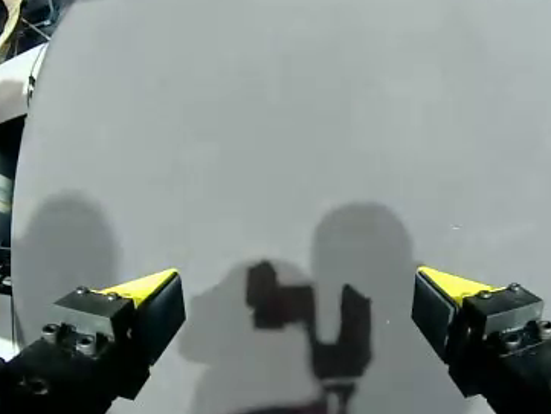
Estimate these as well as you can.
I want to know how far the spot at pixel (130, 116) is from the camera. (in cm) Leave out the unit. 27.2
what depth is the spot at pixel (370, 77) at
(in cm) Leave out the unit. 25.8
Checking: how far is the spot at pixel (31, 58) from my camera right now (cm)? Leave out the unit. 59.1
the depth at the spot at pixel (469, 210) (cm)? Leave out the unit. 22.6
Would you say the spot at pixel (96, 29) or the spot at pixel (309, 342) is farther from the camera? spot at pixel (96, 29)
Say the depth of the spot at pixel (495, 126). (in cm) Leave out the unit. 23.7
